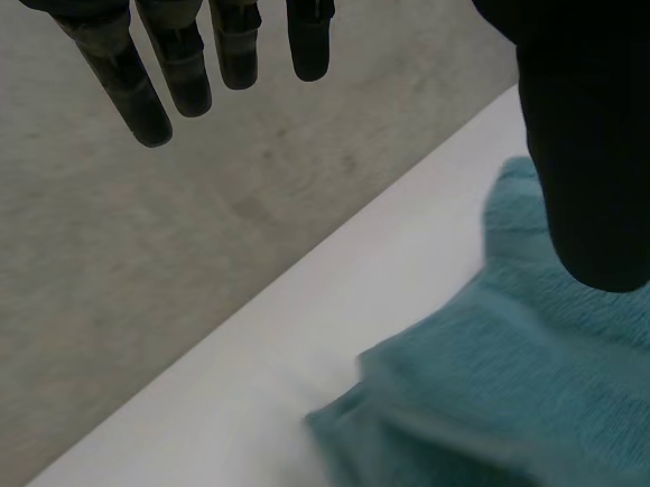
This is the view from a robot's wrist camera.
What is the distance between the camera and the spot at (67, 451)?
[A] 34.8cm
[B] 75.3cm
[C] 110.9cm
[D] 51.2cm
D
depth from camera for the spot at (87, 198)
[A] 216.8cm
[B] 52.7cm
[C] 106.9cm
B
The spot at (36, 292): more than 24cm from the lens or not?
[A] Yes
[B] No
A
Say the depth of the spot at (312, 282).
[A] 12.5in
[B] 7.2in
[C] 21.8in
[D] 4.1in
C
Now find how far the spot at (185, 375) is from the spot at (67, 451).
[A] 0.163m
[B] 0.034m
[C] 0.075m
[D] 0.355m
A
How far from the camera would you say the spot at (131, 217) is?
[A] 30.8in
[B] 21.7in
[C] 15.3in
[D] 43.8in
B
